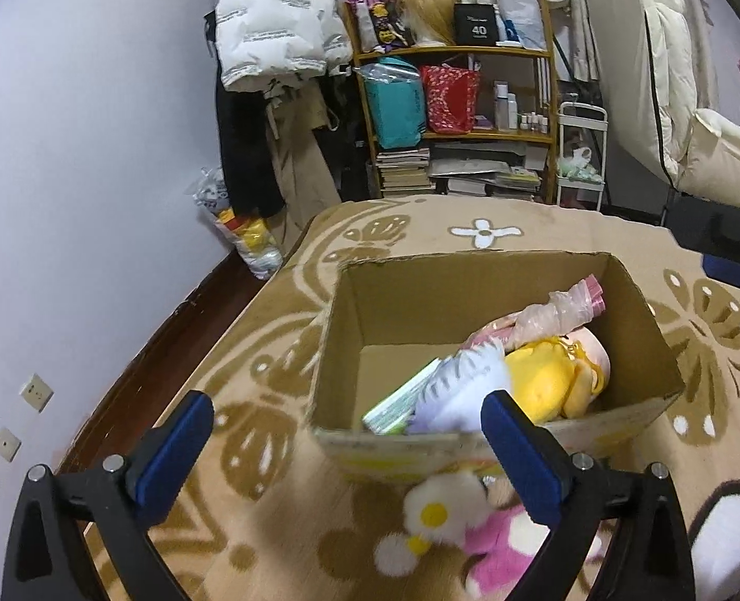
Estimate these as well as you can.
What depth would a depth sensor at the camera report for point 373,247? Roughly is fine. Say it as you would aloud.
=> four hundred ninety millimetres
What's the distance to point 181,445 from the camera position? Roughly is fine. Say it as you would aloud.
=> seventy-four millimetres
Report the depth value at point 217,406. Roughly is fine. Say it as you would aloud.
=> two hundred ninety-five millimetres
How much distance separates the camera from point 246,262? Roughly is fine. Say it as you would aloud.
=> one thousand two hundred twenty millimetres
